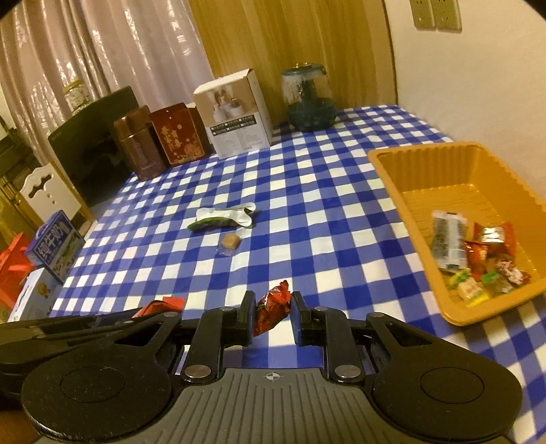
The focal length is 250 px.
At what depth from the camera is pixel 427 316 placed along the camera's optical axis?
0.683 ft

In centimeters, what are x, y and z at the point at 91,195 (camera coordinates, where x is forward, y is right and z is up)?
(87.8, -75.4, 17.2)

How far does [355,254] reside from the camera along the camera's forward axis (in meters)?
0.292

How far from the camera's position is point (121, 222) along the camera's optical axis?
1.663 ft

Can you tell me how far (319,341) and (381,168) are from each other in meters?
0.269

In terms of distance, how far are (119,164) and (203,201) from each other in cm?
58.6

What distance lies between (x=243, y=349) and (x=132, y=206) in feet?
1.541

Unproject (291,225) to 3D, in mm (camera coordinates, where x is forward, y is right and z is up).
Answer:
(360, 29, 15)

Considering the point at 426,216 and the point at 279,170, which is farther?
the point at 279,170

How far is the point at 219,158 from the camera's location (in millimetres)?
606

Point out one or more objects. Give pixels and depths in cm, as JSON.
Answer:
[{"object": "crumpled red candy wrapper", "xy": [272, 308], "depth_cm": 13.3}, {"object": "orange tray", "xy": [406, 191], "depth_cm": 34.4}]

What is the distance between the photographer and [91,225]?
1321mm

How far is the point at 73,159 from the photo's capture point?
0.750 m

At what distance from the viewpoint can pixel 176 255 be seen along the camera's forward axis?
0.379 m

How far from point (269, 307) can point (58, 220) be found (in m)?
1.016

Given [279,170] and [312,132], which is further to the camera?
[312,132]

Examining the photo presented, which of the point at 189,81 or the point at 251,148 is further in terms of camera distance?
the point at 189,81

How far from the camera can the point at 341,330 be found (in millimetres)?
78
